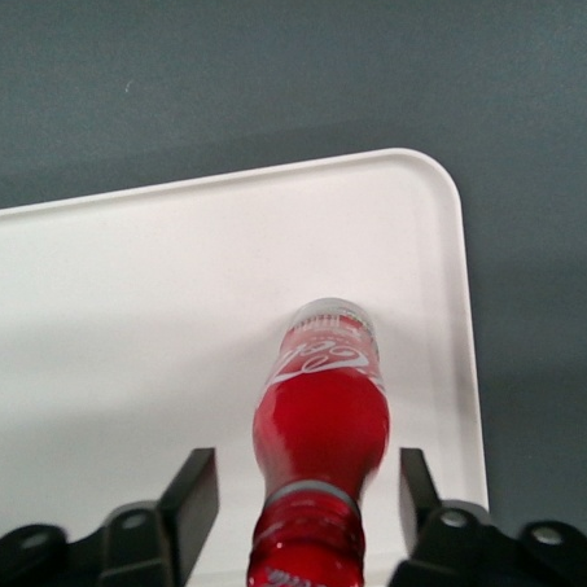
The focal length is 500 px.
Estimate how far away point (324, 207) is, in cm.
27.8
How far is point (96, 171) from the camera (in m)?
0.276
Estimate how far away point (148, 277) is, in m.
0.286
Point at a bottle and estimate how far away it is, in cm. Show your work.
Location: (322, 416)
Edge pixels: (256, 452), (381, 457)
Apparent span = √((381 - 256)² + (457 - 452)²) = 125 px
Real span ≈ 4.0 cm
Depth = focal length × real span / apparent span = 500 × 4.0 / 125 = 16.0 cm
